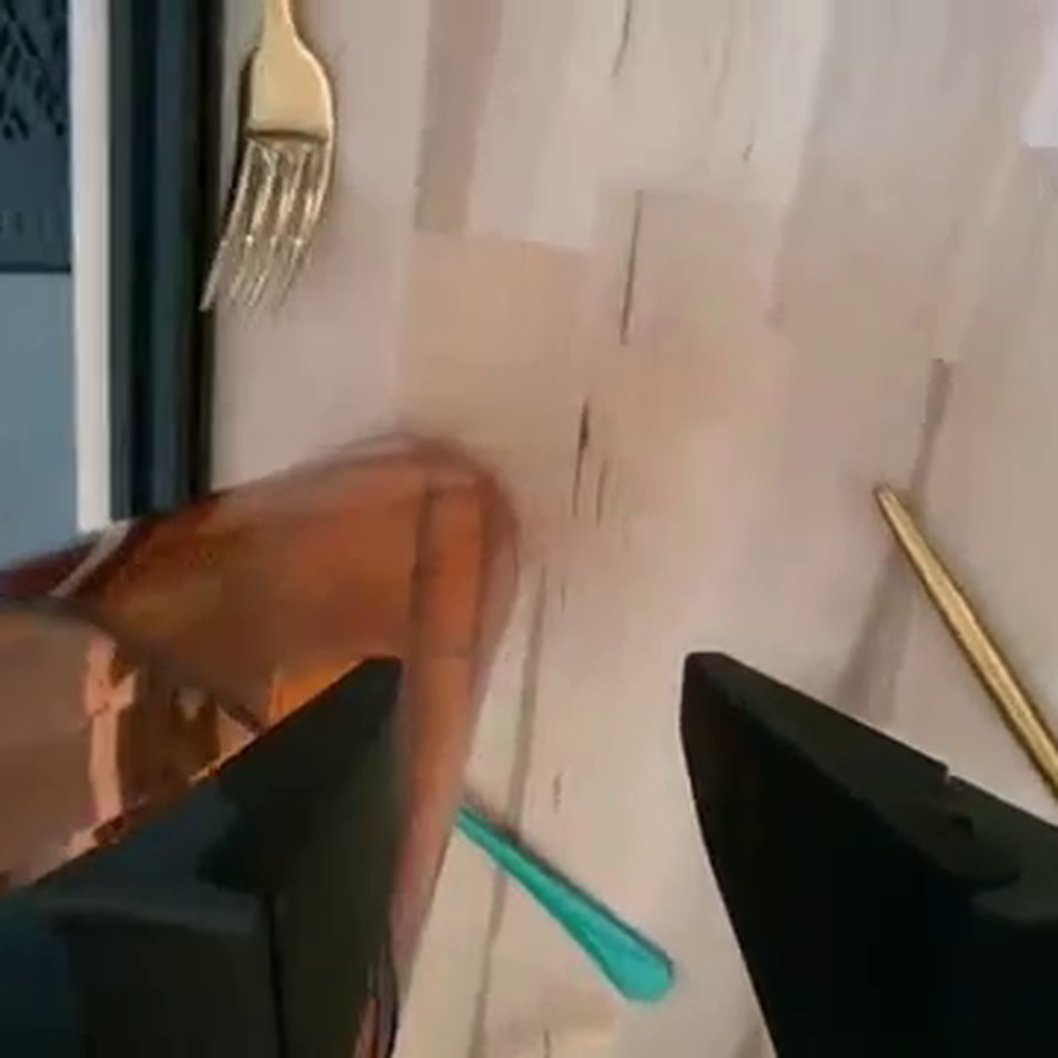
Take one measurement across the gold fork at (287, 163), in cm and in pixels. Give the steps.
True size ≈ 2.4 cm
Edge pixels: (238, 154), (330, 172)
Size in pixels = √((330 - 238)² + (172 - 154)²) = 94 px
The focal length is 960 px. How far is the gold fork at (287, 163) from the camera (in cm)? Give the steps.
Distance = focal length × true size / size in pixels = 960 × 2.4 / 94 = 24.5 cm
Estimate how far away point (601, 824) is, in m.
0.27
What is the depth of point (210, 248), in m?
0.24
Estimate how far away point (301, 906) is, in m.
0.06
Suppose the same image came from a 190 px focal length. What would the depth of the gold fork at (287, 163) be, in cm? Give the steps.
Distance = focal length × true size / size in pixels = 190 × 2.4 / 94 = 4.9 cm
